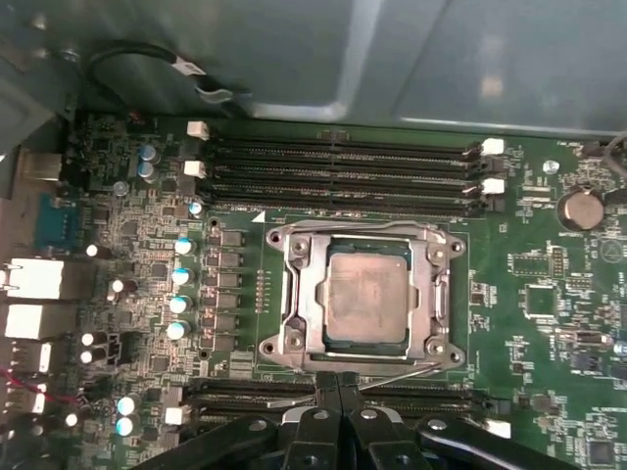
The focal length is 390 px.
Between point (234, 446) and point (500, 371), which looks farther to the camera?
point (500, 371)

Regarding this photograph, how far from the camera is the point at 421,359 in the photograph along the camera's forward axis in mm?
191

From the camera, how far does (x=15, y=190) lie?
17.1 cm

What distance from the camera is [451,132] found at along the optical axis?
21.0 centimetres

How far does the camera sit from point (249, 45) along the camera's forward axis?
15.3 cm

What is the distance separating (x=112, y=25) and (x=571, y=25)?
0.161m

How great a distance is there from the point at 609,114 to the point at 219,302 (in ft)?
0.689

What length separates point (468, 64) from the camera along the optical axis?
152 millimetres

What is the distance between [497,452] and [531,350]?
12.4cm

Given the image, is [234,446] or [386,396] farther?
[386,396]

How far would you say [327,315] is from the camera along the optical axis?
0.189 metres

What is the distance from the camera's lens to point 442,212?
7.94 inches

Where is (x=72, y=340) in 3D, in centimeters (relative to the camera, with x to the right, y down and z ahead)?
(-11.8, 5.0, 19.0)

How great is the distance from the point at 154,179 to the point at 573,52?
192 mm

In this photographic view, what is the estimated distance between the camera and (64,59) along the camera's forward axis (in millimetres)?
154

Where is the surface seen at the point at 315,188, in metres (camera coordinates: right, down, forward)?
(0.002, -0.026, 0.203)

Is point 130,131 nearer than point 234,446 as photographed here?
No

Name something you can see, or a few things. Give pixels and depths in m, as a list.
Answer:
- cpu cover (437,294): 0.193 m
- thin locking lever (387,381): 0.192 m
